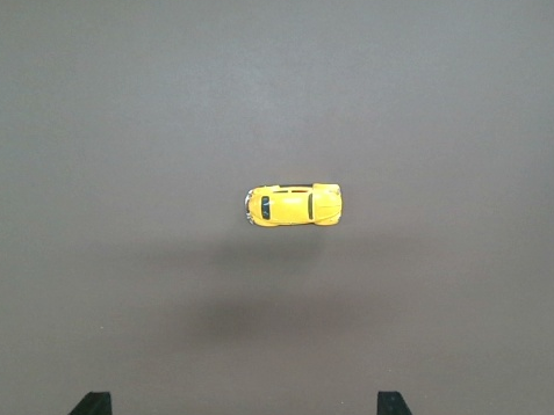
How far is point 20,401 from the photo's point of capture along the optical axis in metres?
0.544

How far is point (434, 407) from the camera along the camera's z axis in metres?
0.563

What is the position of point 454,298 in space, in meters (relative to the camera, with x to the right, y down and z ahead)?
(0.218, 0.112, 0.547)

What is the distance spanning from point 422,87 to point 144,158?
32.6 centimetres

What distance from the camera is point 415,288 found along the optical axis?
544 mm

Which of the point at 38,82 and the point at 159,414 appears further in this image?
the point at 159,414

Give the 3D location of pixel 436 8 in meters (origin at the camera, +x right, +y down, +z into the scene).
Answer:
(0.176, -0.220, 0.508)

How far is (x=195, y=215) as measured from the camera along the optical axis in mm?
525

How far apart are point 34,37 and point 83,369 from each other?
0.390 metres

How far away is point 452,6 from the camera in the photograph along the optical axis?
1.668 feet

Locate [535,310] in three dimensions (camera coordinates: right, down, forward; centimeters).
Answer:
(32.2, 12.8, 55.2)

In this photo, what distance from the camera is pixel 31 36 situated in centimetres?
49.6

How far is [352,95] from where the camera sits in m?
0.516

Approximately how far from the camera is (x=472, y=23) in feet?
1.677

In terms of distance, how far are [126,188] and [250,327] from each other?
221 mm

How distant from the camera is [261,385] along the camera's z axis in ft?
1.811

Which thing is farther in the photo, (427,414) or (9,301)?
(427,414)

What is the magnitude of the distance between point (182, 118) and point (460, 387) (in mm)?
476

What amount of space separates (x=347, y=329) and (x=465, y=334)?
148 mm

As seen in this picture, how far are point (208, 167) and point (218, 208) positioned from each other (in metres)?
0.048

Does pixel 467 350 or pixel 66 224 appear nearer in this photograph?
pixel 66 224
